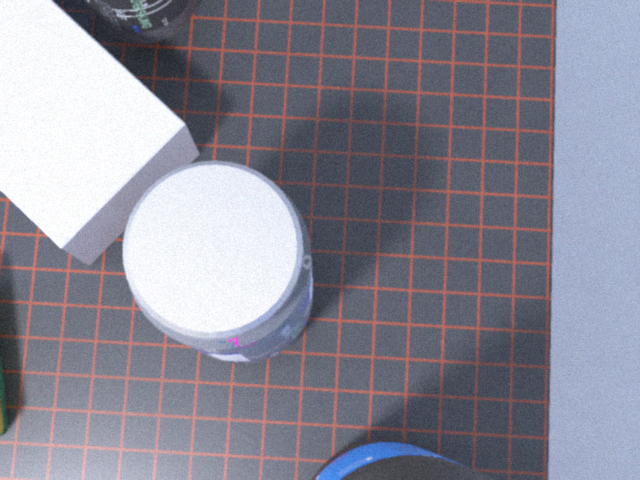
How far is the jar at (220, 261) from me, looking through this camera? A rough figure will do. Answer: 32 cm
Estimate depth: the spot at (545, 395). A rough figure will do. Answer: 45 cm
How far away does the spot at (401, 164) sit from the point where this was shot? A rough figure will do. Answer: 47 cm
Can you estimate how far the spot at (545, 395) is from the jar at (220, 261)? A rough figure will do. Answer: 20 cm
